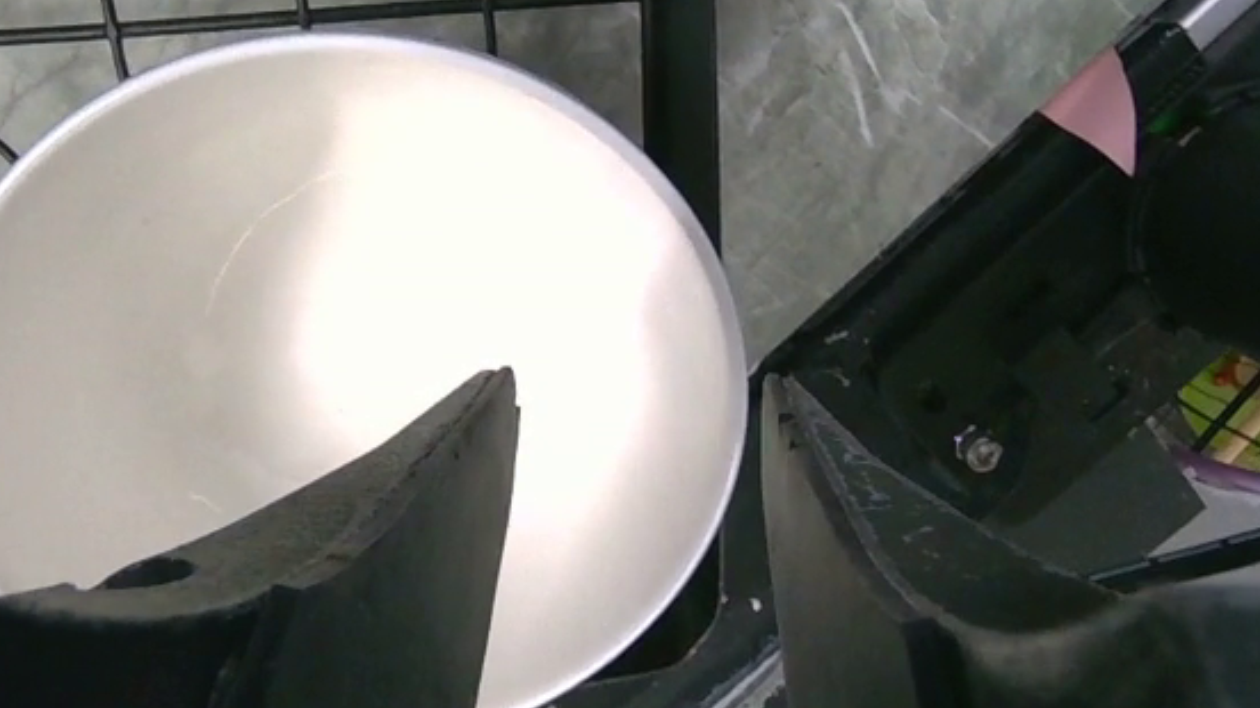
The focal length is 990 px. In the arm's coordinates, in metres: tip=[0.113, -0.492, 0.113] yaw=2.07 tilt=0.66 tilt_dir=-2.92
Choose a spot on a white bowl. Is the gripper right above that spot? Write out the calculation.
White bowl: pixel (307, 364)
Where the gripper would land: (608, 332)
Error right in the image ≈ -0.056 m
Error up in the image ≈ -0.011 m
Image right, in the arm's axes = (cos(yaw), sin(yaw)) = (cos(2.07), sin(2.07)) = (-0.479, 0.878)
Image up, in the arm's axes = (-sin(yaw), cos(yaw)) = (-0.878, -0.479)
Move = error right × image right + error up × image up = -0.056 × (-0.479, 0.878) + (-0.011) × (-0.878, -0.479) = (0.036, -0.044) m
New position = tip + move = (0.113, -0.492) + (0.036, -0.044) = (0.149, -0.536) m
Distance to move = √(0.036² + (-0.044)²) = 0.057 m
Lined up (within 0.02 m)? 0.057 ≥ 0.02, so no
